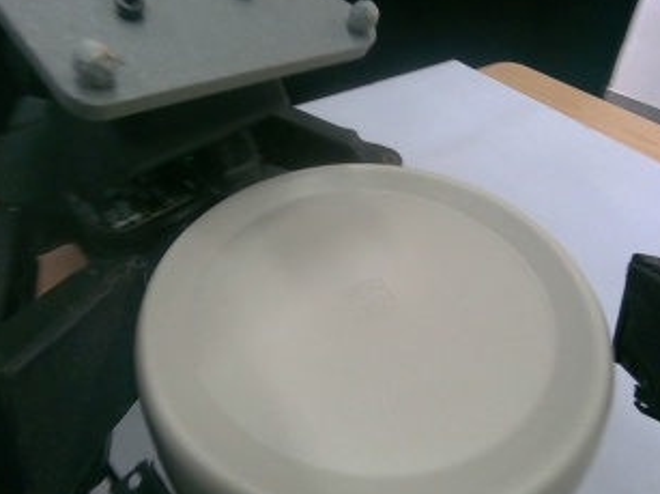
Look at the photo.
sensor-to-pixel (250, 402) distance: 7cm
the lid seen at (368, 329) distance from viewpoint: 8cm
farthest of pixel (216, 383) and pixel (532, 91): pixel (532, 91)
pixel (613, 445)–the lid seen at (368, 329) distance: 22cm
pixel (613, 445) distance to camera: 23cm
pixel (422, 458) depth (from camera): 6cm
pixel (467, 452)/pixel (233, 260) farther from lens: pixel (233, 260)
real distance pixel (532, 91) to pixel (467, 452): 56cm
